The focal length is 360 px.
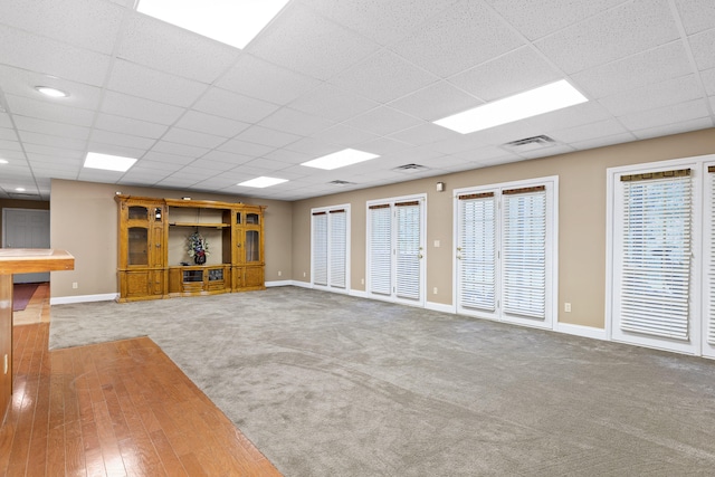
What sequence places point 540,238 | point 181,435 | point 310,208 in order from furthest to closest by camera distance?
1. point 310,208
2. point 540,238
3. point 181,435

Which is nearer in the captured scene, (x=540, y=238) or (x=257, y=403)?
(x=257, y=403)

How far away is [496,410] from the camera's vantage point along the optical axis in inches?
99.4

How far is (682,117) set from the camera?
342 cm

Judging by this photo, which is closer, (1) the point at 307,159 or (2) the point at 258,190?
(1) the point at 307,159

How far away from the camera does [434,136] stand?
411 cm

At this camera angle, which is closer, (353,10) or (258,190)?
(353,10)

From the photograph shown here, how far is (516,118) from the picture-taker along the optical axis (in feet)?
11.5

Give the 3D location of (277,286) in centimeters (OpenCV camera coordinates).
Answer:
(-214, 129, 956)

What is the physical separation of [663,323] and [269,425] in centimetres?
430

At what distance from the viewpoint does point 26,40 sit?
2.18 metres

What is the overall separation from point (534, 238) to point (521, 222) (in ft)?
0.98

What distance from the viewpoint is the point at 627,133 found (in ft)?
12.8

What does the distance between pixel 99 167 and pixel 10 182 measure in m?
3.43

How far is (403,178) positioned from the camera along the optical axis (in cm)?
662

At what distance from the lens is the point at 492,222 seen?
5.58 m

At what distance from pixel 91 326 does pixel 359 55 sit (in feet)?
16.9

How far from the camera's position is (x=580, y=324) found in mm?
4645

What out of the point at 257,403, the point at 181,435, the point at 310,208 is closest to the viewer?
the point at 181,435

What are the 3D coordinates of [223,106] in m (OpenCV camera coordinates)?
(-1.21, -1.20, 3.24)

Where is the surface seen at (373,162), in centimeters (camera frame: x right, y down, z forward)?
(24, -114, 538)

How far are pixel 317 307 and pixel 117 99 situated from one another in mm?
4422

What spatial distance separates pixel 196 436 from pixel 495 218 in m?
4.83
